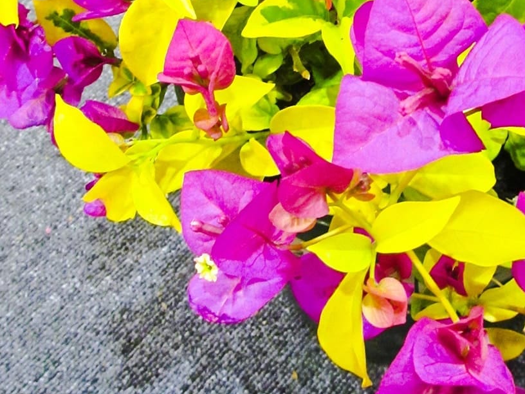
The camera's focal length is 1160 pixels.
- sensor-to-chartreuse yellow leaf @ 345,327 distance: 42.1 cm
- the plant stem @ 432,286 z distance from camera: 42.2 cm
